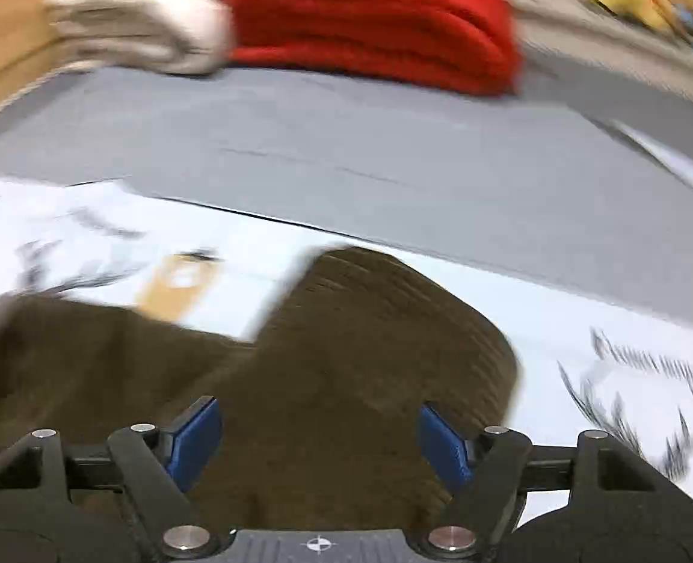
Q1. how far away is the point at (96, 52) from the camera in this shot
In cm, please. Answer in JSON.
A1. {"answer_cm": 88.6}

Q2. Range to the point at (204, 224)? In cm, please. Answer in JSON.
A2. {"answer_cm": 49.4}

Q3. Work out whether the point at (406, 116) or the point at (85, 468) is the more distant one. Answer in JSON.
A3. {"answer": "point at (406, 116)"}

